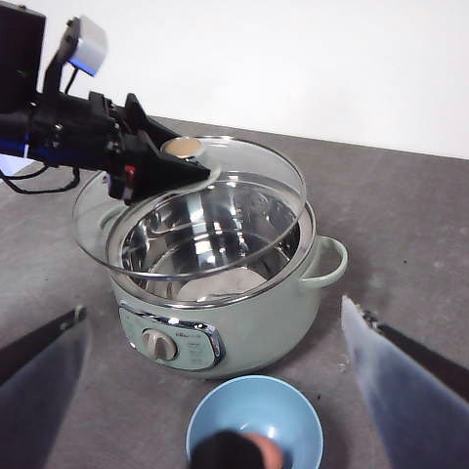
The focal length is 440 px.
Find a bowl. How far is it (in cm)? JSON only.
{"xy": [265, 405], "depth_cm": 43.7}
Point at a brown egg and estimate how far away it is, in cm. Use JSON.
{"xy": [272, 453], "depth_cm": 39.2}
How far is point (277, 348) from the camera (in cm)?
45.6
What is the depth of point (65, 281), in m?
0.660
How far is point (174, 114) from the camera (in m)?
1.028
